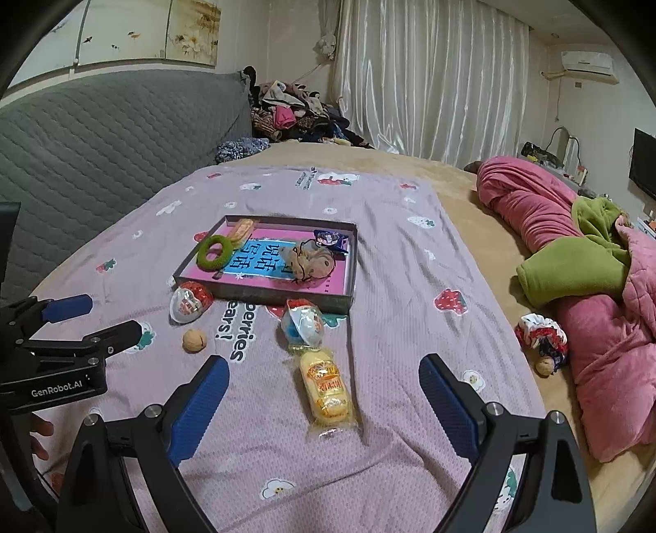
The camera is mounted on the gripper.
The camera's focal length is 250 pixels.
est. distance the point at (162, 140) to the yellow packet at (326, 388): 1130 millimeters
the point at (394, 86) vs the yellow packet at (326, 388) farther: the point at (394, 86)
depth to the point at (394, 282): 426 millimeters
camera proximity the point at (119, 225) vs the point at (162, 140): the point at (119, 225)
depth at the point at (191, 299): 332 millimeters
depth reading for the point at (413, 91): 1831 millimeters
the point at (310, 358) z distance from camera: 266 millimeters
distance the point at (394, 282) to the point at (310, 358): 226 millimeters
